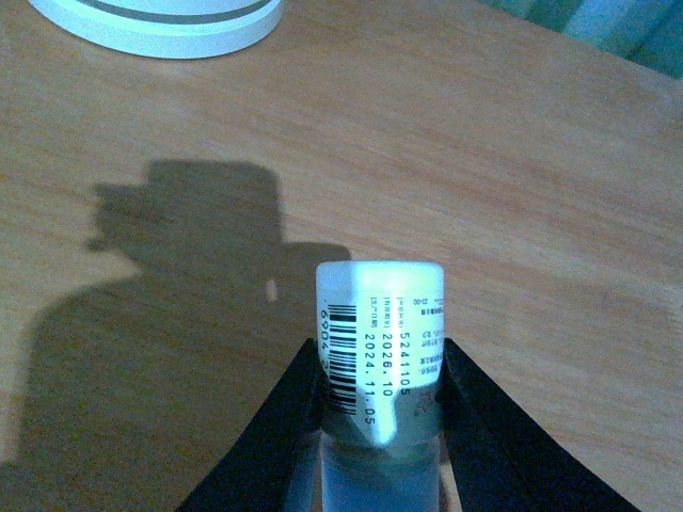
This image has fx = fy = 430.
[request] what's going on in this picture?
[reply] a black gripper is holding a pale cylinder with printed numbers and a barcode above a wooden surface, with a shadow to the left and part of a round white object at the top.
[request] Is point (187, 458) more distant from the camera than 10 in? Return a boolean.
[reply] false
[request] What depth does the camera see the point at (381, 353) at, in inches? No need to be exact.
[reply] 3 in
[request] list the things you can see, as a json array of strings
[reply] ["white cylindrical object with a barcode", "black gripper fingers", "wooden surface", "round white object", "shadow"]
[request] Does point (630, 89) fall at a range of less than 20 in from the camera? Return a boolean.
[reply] true
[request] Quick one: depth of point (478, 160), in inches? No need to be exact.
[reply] 8 in
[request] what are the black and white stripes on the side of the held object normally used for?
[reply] they're a barcode, which gets scanned to identify a product.
